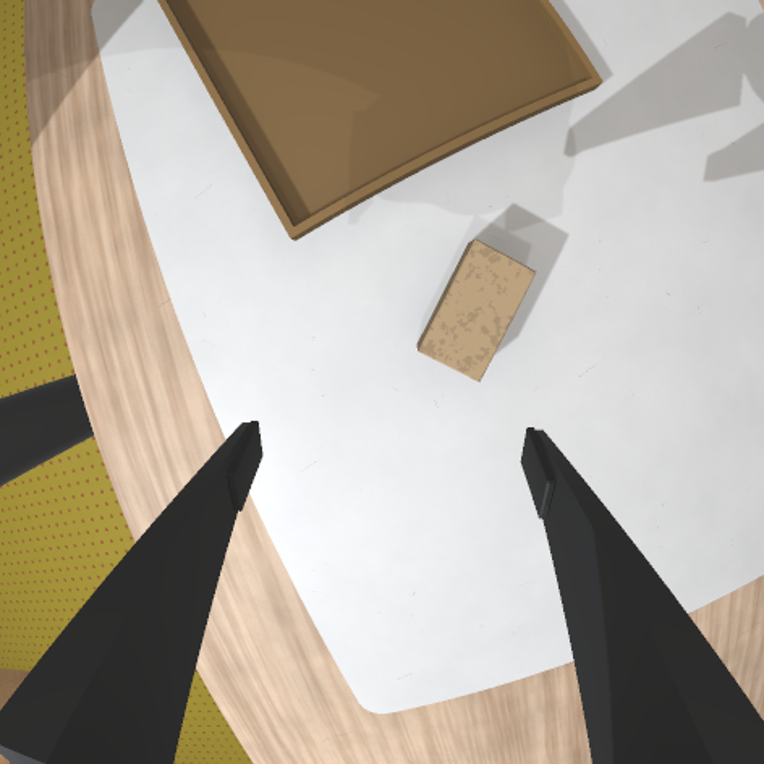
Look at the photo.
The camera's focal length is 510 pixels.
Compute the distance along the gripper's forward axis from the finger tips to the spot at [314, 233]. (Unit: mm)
about 157 millimetres
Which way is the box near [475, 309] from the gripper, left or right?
right
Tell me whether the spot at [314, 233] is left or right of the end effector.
left
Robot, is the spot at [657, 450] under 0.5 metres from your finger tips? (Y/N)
Y
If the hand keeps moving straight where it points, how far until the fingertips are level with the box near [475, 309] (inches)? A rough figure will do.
about 5 inches
